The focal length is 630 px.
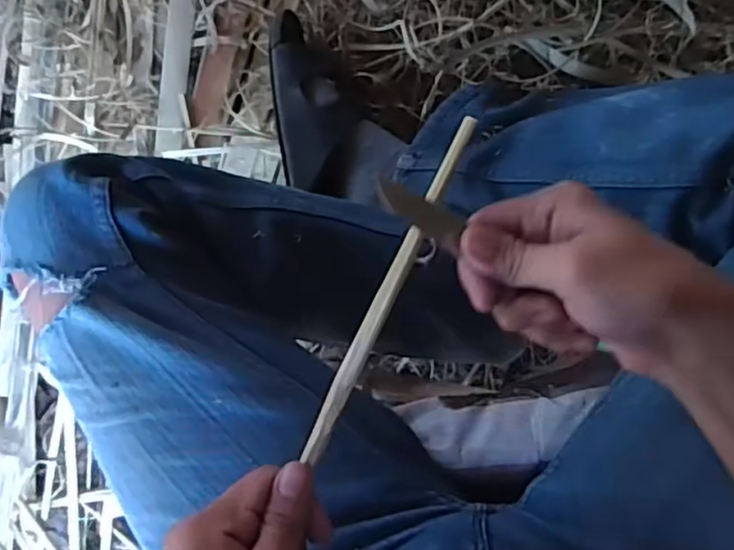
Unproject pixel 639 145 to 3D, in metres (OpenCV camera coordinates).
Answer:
(0.201, -0.096, 0.467)

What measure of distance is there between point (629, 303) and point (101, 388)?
335 mm

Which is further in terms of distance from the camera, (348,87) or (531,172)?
(348,87)

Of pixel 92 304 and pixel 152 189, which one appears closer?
pixel 92 304

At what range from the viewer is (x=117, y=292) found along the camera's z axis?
1.412ft

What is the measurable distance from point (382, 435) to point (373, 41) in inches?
16.09

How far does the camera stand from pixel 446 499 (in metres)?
0.426

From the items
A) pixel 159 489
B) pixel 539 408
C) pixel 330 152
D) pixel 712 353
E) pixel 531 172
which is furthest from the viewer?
pixel 330 152

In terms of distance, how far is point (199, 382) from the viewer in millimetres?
420

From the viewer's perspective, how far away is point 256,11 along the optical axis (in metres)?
0.673

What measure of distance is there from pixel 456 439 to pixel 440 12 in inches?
15.52

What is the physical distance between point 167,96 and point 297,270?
0.311 meters

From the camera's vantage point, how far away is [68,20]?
697 millimetres

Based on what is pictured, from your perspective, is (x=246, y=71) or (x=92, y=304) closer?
(x=92, y=304)

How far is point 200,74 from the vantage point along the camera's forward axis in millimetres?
687

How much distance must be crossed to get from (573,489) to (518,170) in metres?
0.257

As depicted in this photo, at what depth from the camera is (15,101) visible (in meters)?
0.727

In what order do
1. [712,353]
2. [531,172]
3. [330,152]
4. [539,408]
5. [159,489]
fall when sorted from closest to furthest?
[712,353] → [159,489] → [539,408] → [531,172] → [330,152]

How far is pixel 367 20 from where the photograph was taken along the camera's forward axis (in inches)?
24.89

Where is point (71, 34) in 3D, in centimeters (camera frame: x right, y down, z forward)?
(-32.2, -26.2, 69.1)

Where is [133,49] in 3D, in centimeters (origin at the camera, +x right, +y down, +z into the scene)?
(-25.7, -24.9, 69.9)

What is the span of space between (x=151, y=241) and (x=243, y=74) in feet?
1.033

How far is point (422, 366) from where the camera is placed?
0.735 meters
